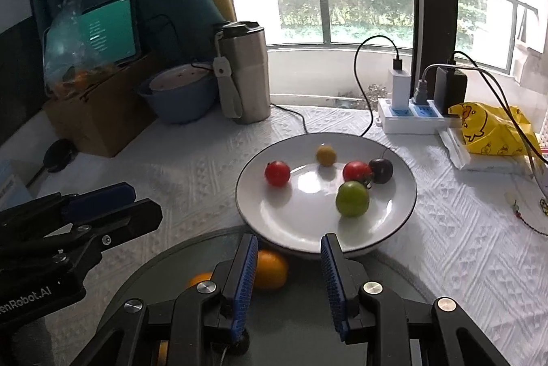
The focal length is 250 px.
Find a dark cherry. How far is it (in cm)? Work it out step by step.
Position in the image: (382, 171)
Opposite edges: (379, 158), (384, 184)
Span in the image = sqrt((384 - 379)^2 + (184 - 158)^2) = 26 px
Real span ≈ 2.7 cm
Distance from the camera = focal length * real span / span in the image = 250 * 2.7 / 26 = 26.0 cm
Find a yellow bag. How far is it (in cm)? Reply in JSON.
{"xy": [491, 130], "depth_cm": 22.6}
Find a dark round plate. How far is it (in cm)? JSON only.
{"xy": [300, 356], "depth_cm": 14.4}
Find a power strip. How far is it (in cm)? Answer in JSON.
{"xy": [410, 115], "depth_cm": 32.8}
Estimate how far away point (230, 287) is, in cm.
7.9
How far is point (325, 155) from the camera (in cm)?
28.5
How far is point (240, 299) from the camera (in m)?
0.08
